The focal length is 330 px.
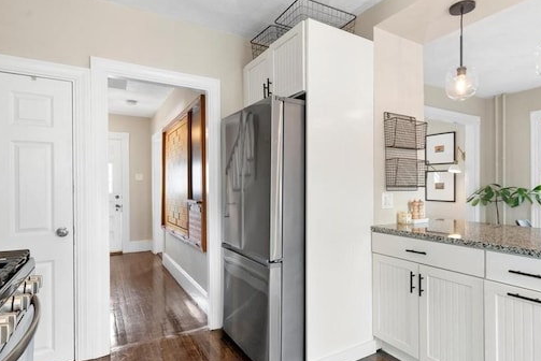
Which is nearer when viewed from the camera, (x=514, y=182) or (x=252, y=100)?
(x=252, y=100)

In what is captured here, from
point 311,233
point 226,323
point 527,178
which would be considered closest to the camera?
point 311,233

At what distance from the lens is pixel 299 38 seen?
211 cm

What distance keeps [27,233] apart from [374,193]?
2.36m

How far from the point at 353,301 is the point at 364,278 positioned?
176 mm

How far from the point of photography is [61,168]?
7.44 feet

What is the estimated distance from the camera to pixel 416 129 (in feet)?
8.46

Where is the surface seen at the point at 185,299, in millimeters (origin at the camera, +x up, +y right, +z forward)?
(-1281, -911, 3531)

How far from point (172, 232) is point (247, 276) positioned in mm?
2579

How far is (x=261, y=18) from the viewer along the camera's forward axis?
104 inches

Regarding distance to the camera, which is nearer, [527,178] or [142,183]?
[527,178]

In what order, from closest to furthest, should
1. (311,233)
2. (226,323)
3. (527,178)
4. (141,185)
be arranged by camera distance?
(311,233), (226,323), (527,178), (141,185)

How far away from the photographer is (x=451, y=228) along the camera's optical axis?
2206mm

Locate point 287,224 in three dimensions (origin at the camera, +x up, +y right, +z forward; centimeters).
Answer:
(-27, 11, 203)

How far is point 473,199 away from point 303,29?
382 cm

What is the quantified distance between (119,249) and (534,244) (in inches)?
235

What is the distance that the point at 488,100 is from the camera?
15.6ft

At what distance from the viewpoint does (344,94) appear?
7.32 ft

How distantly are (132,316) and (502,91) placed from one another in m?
5.29

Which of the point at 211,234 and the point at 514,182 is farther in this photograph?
the point at 514,182

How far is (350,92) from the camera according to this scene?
7.40 feet

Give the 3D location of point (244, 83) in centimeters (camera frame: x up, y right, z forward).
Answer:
(84, -22, 289)

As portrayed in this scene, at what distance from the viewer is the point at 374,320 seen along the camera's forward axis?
2299 millimetres
